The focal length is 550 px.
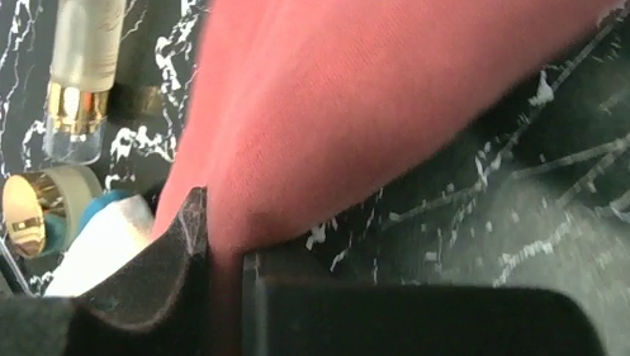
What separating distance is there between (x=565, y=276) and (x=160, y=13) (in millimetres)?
234

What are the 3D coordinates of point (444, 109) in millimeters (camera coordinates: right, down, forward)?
(36, -20, 159)

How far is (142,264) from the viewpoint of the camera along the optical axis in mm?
90

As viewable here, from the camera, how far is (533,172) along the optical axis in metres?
0.199

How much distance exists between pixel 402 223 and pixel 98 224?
174 mm

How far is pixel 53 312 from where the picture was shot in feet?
0.105

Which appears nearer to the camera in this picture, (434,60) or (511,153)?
(434,60)

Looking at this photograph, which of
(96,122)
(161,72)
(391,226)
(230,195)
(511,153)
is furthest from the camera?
(96,122)

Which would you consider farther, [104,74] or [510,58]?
[104,74]

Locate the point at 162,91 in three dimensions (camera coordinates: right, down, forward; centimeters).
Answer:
(-8.7, -4.9, 30.6)

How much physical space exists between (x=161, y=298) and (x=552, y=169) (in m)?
0.158

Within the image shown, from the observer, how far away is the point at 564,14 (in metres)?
0.157

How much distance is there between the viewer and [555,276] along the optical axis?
202 mm

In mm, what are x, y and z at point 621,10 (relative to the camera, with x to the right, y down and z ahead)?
(94, -52, 173)

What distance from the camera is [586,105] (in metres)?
0.185

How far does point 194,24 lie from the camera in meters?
0.280

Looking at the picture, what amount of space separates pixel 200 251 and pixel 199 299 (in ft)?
0.078

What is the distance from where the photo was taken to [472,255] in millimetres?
218

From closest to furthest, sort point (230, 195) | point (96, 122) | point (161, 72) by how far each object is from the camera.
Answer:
point (230, 195), point (161, 72), point (96, 122)

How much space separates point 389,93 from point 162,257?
0.081 metres

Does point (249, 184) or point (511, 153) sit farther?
point (511, 153)

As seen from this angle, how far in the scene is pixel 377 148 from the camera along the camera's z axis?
14.9 centimetres

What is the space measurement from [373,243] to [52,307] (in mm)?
216
